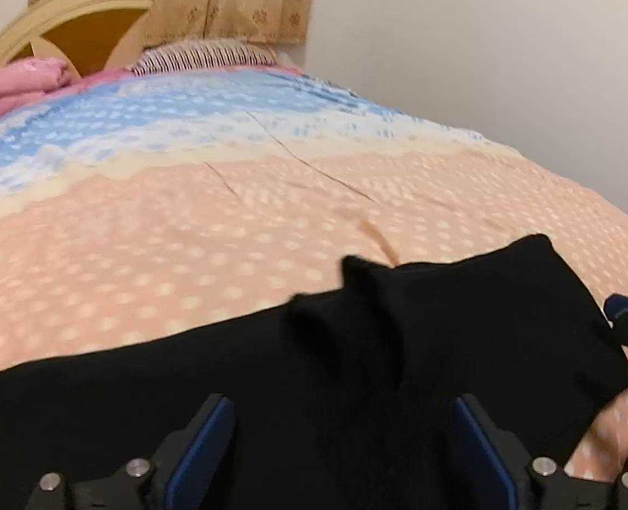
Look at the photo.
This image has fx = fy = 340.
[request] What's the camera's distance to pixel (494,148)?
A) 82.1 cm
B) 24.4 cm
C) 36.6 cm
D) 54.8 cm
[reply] D
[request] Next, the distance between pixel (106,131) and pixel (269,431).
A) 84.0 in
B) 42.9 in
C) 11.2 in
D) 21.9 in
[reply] D
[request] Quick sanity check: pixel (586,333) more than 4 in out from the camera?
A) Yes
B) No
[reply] A
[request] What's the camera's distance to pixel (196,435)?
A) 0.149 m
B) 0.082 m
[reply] B
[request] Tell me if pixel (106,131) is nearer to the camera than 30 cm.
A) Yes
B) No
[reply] B
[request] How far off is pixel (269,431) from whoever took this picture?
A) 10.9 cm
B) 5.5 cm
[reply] A
